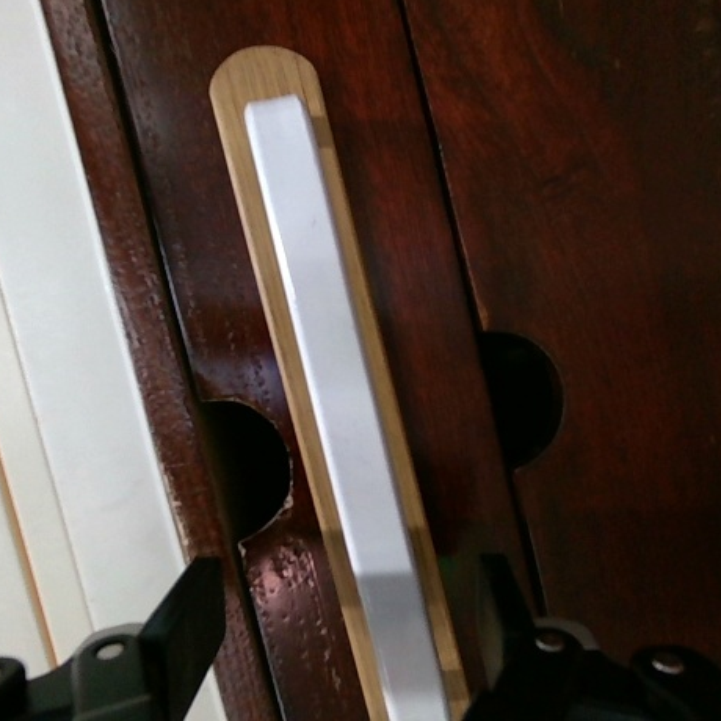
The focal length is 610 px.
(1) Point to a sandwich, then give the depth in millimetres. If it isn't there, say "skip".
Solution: skip
